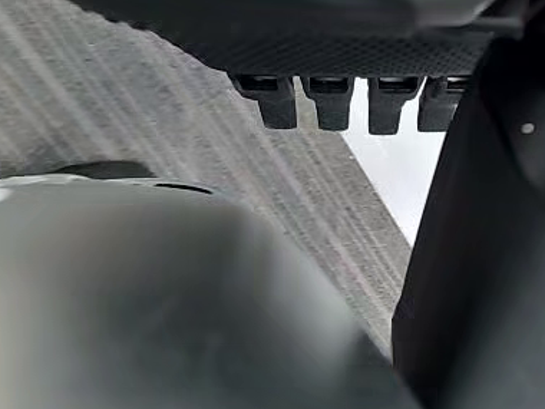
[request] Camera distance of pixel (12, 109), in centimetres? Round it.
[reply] 58
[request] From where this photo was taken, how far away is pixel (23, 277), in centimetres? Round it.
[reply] 11
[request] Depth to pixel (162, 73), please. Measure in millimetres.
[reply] 598
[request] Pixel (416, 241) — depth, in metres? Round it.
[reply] 0.06
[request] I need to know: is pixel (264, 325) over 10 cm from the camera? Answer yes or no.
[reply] No
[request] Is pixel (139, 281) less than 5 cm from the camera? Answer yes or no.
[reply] No
